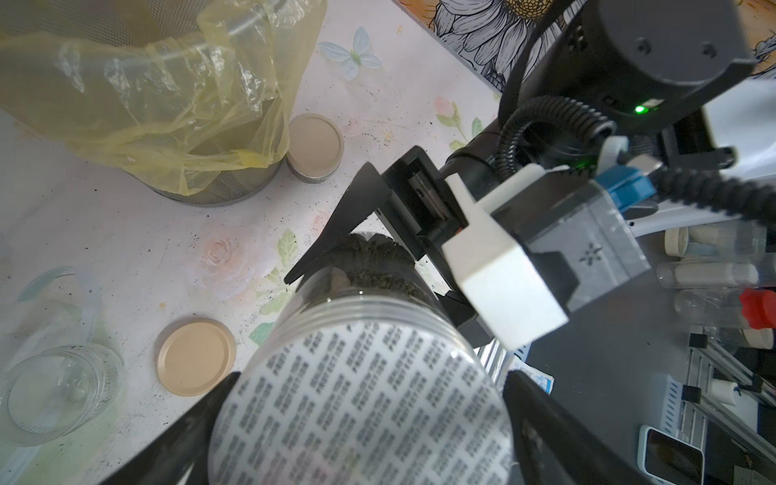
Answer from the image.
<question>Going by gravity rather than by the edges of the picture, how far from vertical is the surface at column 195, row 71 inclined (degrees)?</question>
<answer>57</answer>
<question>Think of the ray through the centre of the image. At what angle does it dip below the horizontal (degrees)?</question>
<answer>68</answer>
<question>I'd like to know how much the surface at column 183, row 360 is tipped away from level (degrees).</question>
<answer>2</answer>
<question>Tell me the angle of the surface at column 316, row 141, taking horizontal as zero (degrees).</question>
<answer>4</answer>
